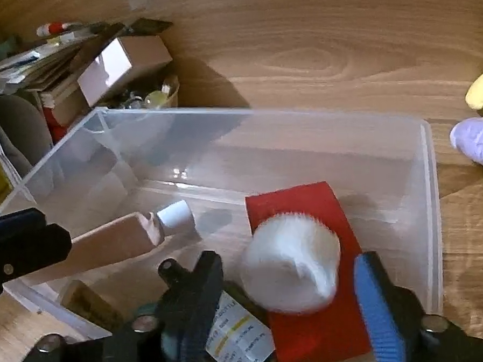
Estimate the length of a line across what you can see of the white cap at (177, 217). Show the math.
Actual span ≈ 2.3 cm
Opposite edges: (160, 225), (191, 212)
Span in pixels = √((191 − 160)² + (225 − 212)²) = 34 px
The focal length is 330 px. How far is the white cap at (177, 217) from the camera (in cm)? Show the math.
Distance = focal length × actual span ÷ span in pixels = 330 × 2.3 ÷ 34 = 22.3 cm
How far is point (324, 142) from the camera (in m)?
0.208
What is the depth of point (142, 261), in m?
0.221
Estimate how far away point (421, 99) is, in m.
0.295
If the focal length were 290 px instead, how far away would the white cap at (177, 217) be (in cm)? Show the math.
Distance = focal length × actual span ÷ span in pixels = 290 × 2.3 ÷ 34 = 19.6 cm
